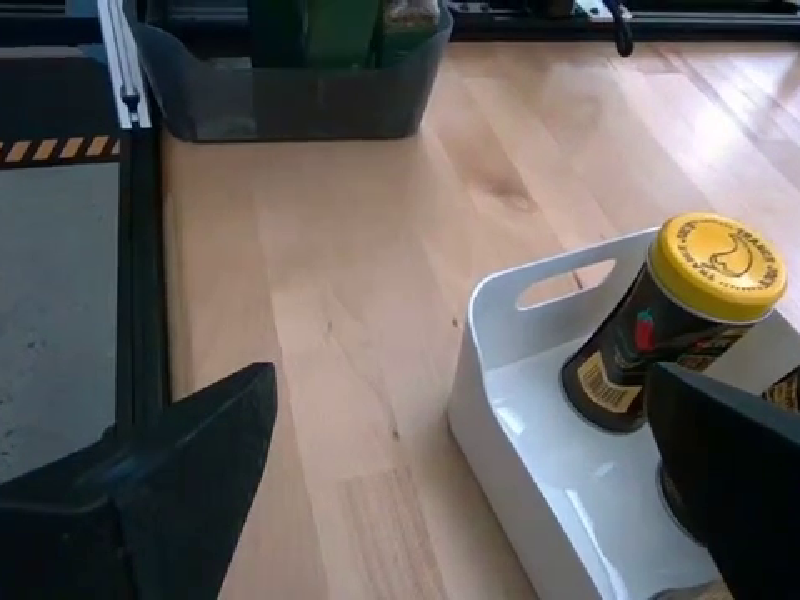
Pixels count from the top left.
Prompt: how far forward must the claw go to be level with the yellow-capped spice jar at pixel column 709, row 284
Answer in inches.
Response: For the fingertips to be even with the yellow-capped spice jar at pixel column 709, row 284, the arm must advance 3.3 in.

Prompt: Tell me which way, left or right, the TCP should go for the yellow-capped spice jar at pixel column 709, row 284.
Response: The lateral correction needed for the yellow-capped spice jar at pixel column 709, row 284 is to the right.

